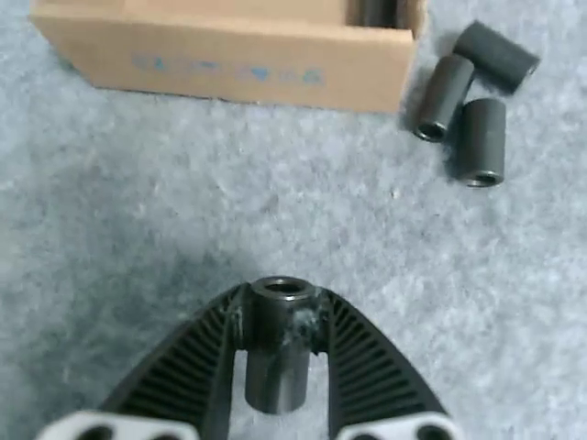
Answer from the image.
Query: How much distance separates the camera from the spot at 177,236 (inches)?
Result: Its depth is about 7.4 in.
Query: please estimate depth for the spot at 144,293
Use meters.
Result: Roughly 0.183 m.
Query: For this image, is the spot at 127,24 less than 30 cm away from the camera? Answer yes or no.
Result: Yes
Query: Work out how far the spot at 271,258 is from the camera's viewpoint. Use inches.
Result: About 7.1 in.
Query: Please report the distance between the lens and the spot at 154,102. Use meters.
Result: It's roughly 0.210 m from the lens.
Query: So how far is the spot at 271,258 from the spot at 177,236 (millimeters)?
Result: About 45 mm, straight-line.
